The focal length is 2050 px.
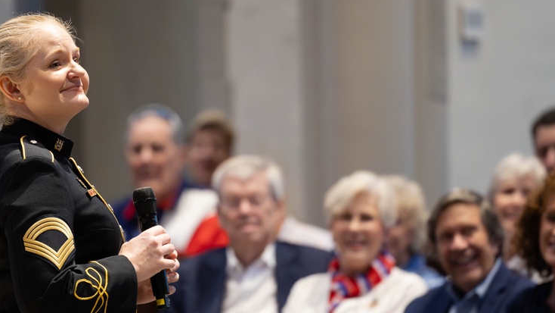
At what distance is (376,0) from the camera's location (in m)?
15.8

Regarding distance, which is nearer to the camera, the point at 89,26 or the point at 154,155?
the point at 154,155

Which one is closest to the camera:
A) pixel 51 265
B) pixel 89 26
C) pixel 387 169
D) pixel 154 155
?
pixel 51 265

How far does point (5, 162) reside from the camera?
4591 millimetres

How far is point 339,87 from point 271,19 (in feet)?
3.12

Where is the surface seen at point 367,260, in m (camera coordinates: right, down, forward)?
(0.42, 0.48, 9.49)

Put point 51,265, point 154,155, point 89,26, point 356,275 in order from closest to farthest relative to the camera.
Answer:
point 51,265 → point 356,275 → point 154,155 → point 89,26

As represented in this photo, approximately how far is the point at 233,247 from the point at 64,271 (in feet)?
19.8

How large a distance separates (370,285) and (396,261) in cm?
202

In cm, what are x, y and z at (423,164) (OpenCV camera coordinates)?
(119, 7, 1671)

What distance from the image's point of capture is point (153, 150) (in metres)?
12.4

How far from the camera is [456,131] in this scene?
57.4ft

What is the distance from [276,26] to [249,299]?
6.54 m

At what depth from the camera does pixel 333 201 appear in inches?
397

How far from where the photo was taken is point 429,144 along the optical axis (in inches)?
665

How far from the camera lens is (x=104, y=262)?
4.63 metres

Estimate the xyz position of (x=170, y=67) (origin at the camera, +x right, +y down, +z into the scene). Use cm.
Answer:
(-97, -80, 1860)

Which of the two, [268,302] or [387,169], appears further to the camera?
[387,169]

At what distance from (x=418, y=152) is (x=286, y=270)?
6.52 meters

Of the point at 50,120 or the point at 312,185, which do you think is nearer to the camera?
the point at 50,120

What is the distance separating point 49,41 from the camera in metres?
4.75

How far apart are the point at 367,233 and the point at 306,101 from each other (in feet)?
22.2

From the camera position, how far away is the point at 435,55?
1710cm
